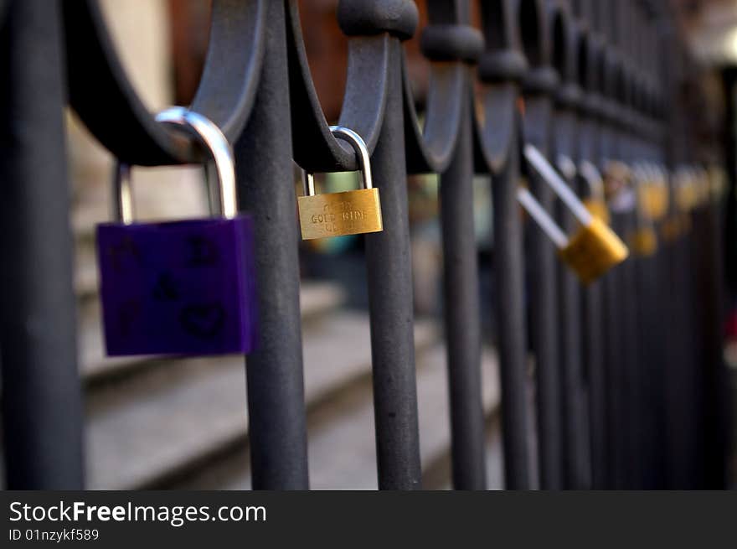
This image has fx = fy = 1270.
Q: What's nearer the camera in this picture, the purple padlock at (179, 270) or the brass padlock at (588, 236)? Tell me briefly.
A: The closer one is the purple padlock.
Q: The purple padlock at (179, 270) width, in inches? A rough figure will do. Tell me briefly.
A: Best guess: 2 inches.
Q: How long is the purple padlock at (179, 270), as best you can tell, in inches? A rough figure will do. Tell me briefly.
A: Around 3 inches, longest side.
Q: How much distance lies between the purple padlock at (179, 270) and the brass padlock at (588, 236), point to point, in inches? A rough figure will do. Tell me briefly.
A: Just about 12 inches.
